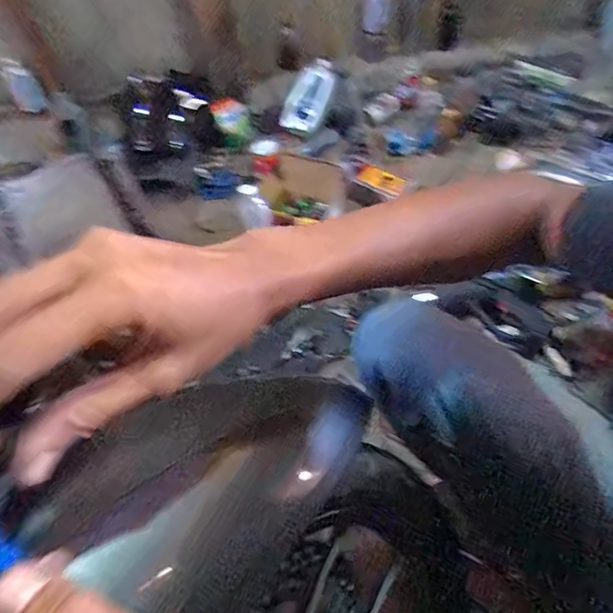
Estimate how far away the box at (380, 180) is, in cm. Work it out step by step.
Opposite edges: (359, 170), (403, 191)
True size ≈ 12.4 cm
Apparent size = √((403 − 359)² + (191 − 170)²) = 49 px
Focal length ≈ 480 px
Depth = focal length × true size / apparent size = 480 × 12.4 / 49 = 121.5 cm
